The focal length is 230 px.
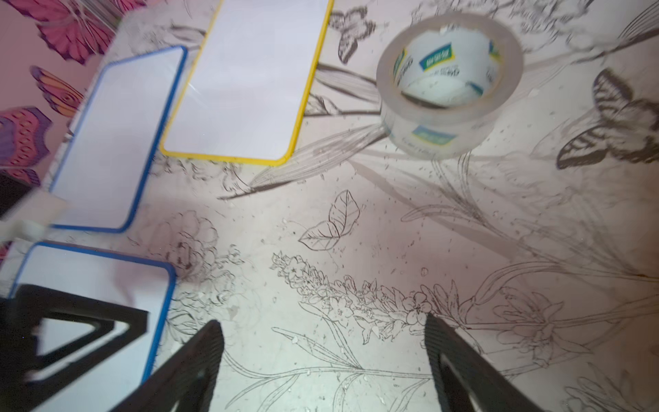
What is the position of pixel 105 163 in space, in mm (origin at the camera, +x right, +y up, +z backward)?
(-343, 57, -364)

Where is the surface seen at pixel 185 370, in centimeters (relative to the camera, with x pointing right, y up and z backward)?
(-4.2, -4.8, -7.1)

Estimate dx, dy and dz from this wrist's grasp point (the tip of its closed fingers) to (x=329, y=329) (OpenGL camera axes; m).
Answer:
(0.005, -0.049, -0.099)

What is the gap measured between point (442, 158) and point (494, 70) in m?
0.07

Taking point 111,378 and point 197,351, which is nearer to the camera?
point 197,351

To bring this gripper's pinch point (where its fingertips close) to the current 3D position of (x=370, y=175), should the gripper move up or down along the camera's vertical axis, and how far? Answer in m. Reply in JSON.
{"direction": "up", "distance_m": 0.075}

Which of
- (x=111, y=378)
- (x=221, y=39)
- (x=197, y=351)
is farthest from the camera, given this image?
(x=221, y=39)

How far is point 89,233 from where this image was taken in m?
0.33

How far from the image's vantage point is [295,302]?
210 mm

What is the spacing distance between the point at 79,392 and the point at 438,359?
37.7cm

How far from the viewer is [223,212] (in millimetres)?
265

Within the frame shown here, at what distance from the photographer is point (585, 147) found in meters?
0.18

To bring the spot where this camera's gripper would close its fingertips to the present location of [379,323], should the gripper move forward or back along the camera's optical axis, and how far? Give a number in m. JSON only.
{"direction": "forward", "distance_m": 0.089}

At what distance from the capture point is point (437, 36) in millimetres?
200

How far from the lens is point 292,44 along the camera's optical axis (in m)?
0.31

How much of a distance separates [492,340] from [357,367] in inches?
3.84

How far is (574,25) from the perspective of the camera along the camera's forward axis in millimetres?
208

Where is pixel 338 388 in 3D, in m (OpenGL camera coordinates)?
(0.012, -0.135, -0.179)

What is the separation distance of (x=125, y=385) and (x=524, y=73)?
478 millimetres

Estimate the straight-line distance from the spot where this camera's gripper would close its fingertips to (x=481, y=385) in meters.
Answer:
0.05

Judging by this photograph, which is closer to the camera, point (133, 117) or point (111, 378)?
point (111, 378)

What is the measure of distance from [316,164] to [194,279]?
0.573ft

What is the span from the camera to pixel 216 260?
249mm

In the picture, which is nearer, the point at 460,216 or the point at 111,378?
the point at 460,216

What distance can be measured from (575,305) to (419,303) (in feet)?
0.32

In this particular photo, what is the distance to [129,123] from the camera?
37.6 cm

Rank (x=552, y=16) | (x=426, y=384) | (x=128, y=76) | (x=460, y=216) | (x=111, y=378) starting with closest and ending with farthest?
(x=426, y=384) → (x=460, y=216) → (x=552, y=16) → (x=111, y=378) → (x=128, y=76)
